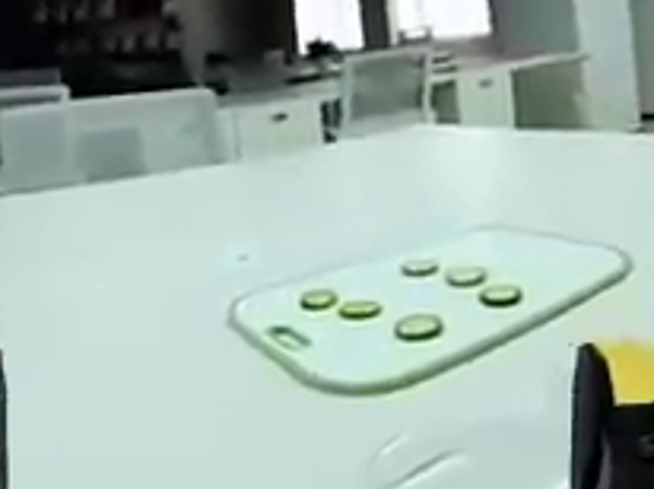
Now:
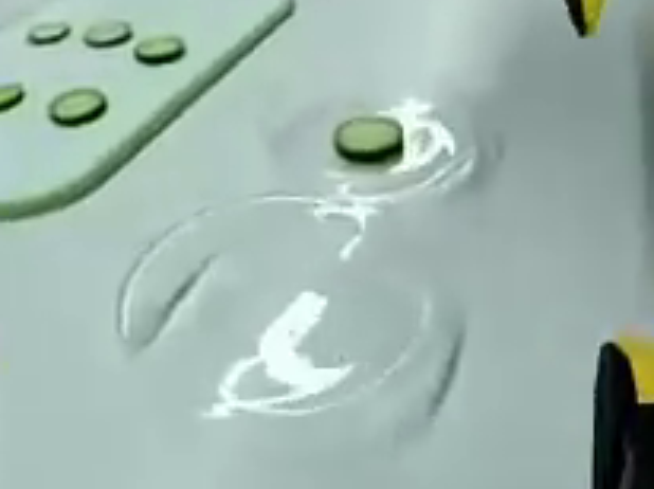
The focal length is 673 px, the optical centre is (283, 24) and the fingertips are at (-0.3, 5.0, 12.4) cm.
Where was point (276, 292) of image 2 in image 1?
[496, 483]
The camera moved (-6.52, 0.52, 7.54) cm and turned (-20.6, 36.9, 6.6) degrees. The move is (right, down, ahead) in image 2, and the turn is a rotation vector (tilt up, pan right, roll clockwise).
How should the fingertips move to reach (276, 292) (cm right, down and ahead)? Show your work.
Same point in image 1: (496, 483)
Lens distortion: too large to triangulate
Estimated depth ≈ 22.0 cm
Right of the camera ≈ -0.2 cm
Down from the camera ≈ 9.3 cm
Offset = (right, down, depth) − fingertips = (-0.2, 9.3, 22.0) − (-0.3, 5.0, 12.4) = (0.1, 4.3, 9.6) cm
Is that point where the fingertips would close? no
